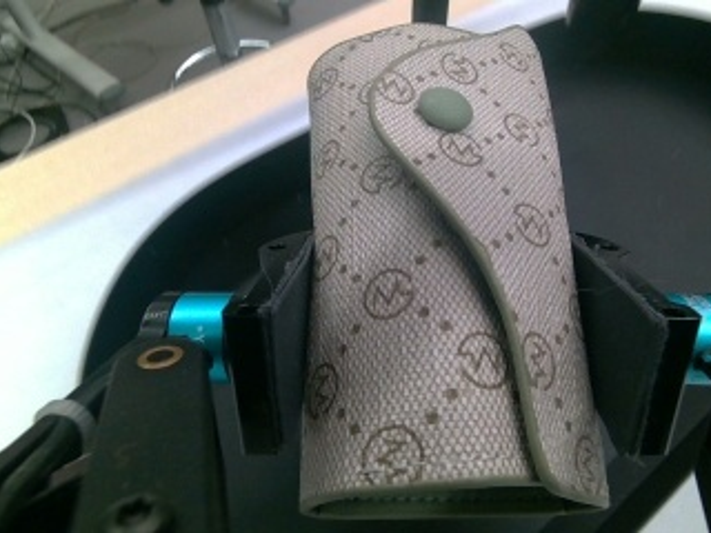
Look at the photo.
1. Is the camera closer to the spot at x=98, y=256 than to the spot at x=89, y=121? Reply YES or NO.
YES
2. Estimate the real-world distance between the spot at x=452, y=320 and the spot at x=623, y=165. Give it in inches. No need to be exact. Number only.
6
3. please estimate depth for the grey woven fabric key pouch @ x=441, y=278
Give it in inches. No need to be exact. Number only.
3
4. Report the point-to-point distance between the spot at x=183, y=314 and the spot at x=492, y=118. Give it in inches. No need to be exact. Number only.
3
5. Depth of the spot at x=149, y=74 from the viewer? Give it in inches. No need to be exact. Number only.
53
6. For this image, is the camera closer to the spot at x=452, y=320 or not, when compared with the spot at x=623, y=165? Reply YES or NO.
YES
7. Let me know the depth of the spot at x=183, y=314. Give it in inches. No need to be exact. Number only.
3
8. Estimate the distance from the camera to the spot at x=492, y=118. Give it in inches. No need to be exact. Number only.
4
